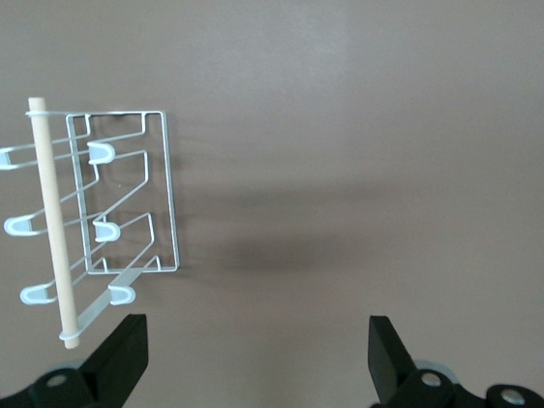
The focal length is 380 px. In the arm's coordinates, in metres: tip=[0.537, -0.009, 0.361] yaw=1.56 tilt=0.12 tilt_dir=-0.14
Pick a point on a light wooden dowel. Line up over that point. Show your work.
Light wooden dowel: pixel (46, 171)
Going straight down, the gripper lands at: (280, 170)
Error right in the picture: about -0.211 m
Error up in the picture: about 0.036 m
Picture right, in the arm's axes = (cos(yaw), sin(yaw)) = (cos(1.56), sin(1.56)) = (0.011, 1.000)
Picture up, in the arm's axes = (-sin(yaw), cos(yaw)) = (-1.000, 0.011)
Move = error right * picture right + error up * picture up = -0.211 * (0.011, 1.000) + 0.036 * (-1.000, 0.011) = (-0.038, -0.211) m
New position = tip + move = (0.537, -0.009) + (-0.038, -0.211) = (0.499, -0.220) m
Length of the move = sqrt((-0.038)^2 + (-0.211)^2) = 0.214 m
Lined up already (within 0.02 m)? 0.214 >= 0.02, so no
